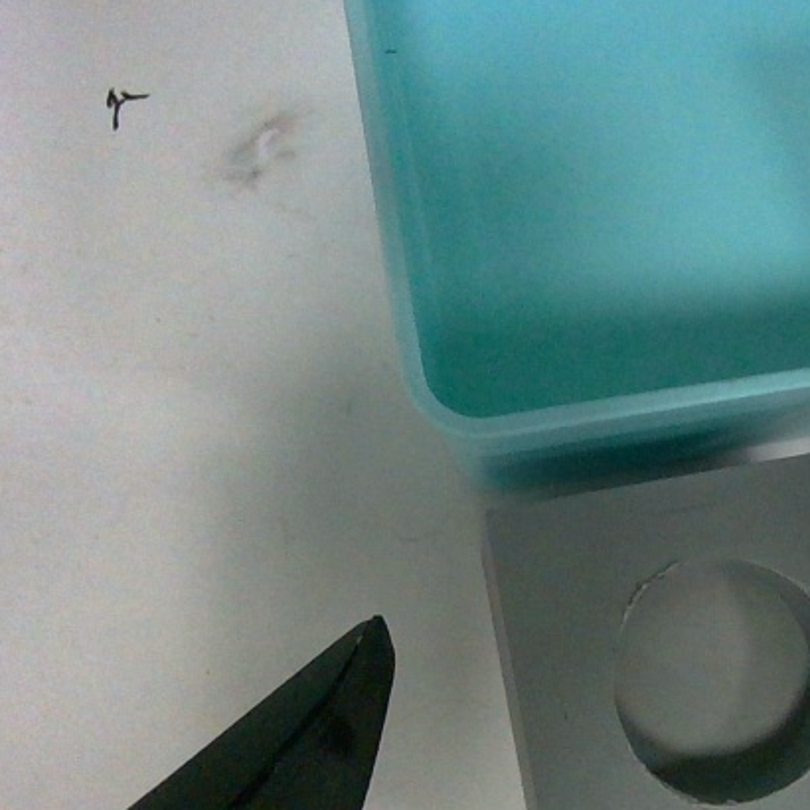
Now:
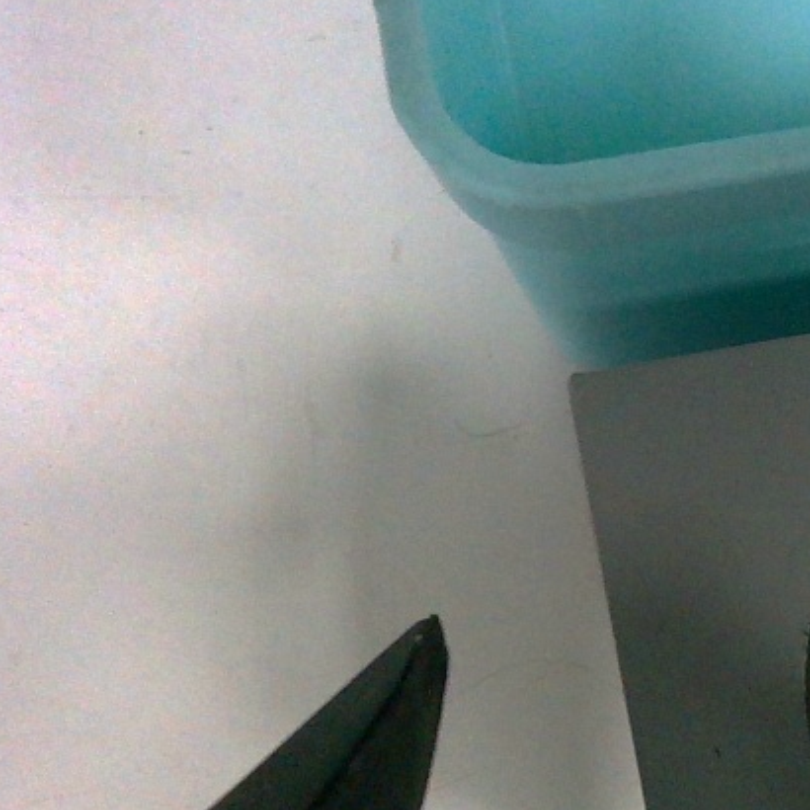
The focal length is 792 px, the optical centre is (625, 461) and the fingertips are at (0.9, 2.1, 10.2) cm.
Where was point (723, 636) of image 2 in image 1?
[568, 653]
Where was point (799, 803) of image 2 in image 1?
[610, 744]
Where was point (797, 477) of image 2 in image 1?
[609, 566]
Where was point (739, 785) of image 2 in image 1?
[578, 734]
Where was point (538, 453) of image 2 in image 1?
[449, 551]
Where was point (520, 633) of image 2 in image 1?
[433, 679]
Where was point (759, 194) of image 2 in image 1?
[593, 425]
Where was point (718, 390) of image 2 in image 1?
[568, 520]
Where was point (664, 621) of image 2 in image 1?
[534, 646]
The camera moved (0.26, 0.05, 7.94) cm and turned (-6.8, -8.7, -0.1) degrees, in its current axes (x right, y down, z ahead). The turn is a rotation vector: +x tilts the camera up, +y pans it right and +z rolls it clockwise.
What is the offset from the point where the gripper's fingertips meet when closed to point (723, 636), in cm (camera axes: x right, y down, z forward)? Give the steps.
Same point in image 1: (568, 653)
Lens distortion: small
With the camera's turn undone = (568, 653) rotated by (6.8, 8.7, 0.1) degrees = (688, 556)
Shift in y = 556 - 636 = -80 px
Pixels from centre = 556 - 461 = 95 px
Depth = (focal length · move down - pixels from centre · move ahead) / shift = (792 · 0.05 - 95 · 7.94) / (-80) = (39.6 - 754.3) / (-80) = -714.7 / (-80) = 8.9 cm
Right of the camera = (x - centre x) · depth / focal length = (723 - 625) · 8.9 / 792 = 1.1 cm
Down from the camera = (y - centre y) · depth / focal length = (636 - 461) · 8.9 / 792 = 2.0 cm
Offset = (right, down, depth) - fingertips = (1.1, 2.0, 8.9) - (0.9, 2.1, 10.2) = (0.2, -0.1, -1.3) cm
Between the fingers? yes
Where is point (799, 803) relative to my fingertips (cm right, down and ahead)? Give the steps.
Same point in image 1: (610, 744)
Lens distortion: small
With the camera's turn undone = (610, 744) rotated by (6.8, 8.7, 0.1) degrees = (729, 644)
Shift in y = 644 - 803 = -159 px
Pixels from centre = 644 - 461 = 183 px
Depth = (focal length · move down - pixels from centre · move ahead) / shift = (792 · 0.05 - 183 · 7.94) / (-159) = (39.6 - 1453.02) / (-159) = -1413.42 / (-159) = 8.9 cm
Right of the camera = (x - centre x) · depth / focal length = (799 - 625) · 8.9 / 792 = 2.0 cm
Down from the camera = (y - centre y) · depth / focal length = (803 - 461) · 8.9 / 792 = 3.8 cm
Offset = (right, down, depth) - fingertips = (2.0, 3.8, 8.9) - (0.9, 2.1, 10.2) = (1.1, 1.7, -1.3) cm
Between the fingers? yes
